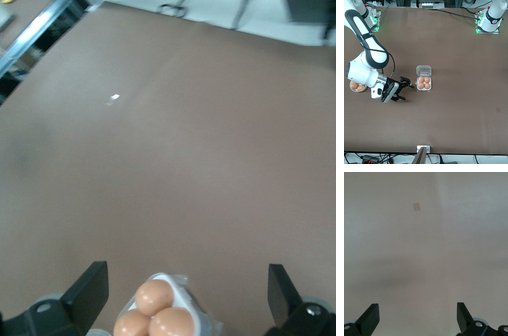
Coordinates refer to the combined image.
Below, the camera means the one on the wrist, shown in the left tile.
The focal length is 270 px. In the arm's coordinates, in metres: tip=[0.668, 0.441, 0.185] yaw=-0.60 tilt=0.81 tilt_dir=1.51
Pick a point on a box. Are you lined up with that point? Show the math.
Box: pixel (181, 296)
Spot straight below the gripper: (278, 300)
Gap right in the image: about -0.106 m
Gap up in the image: about 0.008 m
Image right, in the arm's axes = (cos(yaw), sin(yaw)) = (cos(-0.60), sin(-0.60)) = (0.825, -0.565)
Image up, in the arm's axes = (-sin(yaw), cos(yaw)) = (0.565, 0.825)
Move = gap right * image right + gap up * image up = -0.106 * (0.825, -0.565) + 0.008 * (0.565, 0.825) = (-0.083, 0.066) m
Goal = tip + move = (0.668, 0.441) + (-0.083, 0.066) = (0.585, 0.507) m
Distance to move = sqrt((-0.083)^2 + 0.066^2) = 0.106 m
Lined up (within 0.02 m)? 0.106 >= 0.02, so no
